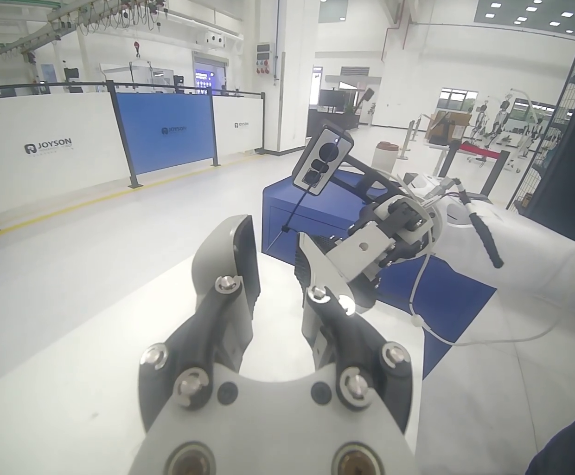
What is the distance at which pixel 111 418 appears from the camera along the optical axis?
0.285 metres

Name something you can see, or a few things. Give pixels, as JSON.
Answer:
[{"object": "tie", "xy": [293, 218]}]

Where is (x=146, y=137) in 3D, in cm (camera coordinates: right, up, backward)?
(-178.0, 126.8, -269.2)

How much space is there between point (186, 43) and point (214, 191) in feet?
12.785

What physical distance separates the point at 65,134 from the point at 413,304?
323.2 centimetres

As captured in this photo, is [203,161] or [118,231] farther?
[203,161]

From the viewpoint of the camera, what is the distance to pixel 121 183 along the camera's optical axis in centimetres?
277.4

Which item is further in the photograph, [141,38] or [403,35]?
[403,35]

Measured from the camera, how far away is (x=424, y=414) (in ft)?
2.998

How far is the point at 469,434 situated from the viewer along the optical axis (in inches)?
33.11

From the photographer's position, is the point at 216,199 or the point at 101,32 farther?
the point at 101,32

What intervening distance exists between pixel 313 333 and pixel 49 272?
2.147 metres

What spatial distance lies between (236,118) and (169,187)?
1.831 meters

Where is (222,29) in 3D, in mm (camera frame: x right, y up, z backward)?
(-1387, 4450, -4488)

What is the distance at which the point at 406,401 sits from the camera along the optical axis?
0.061 m

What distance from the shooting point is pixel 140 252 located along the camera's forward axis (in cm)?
165.8

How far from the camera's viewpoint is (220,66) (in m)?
4.651

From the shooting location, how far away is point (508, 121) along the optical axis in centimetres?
454.0
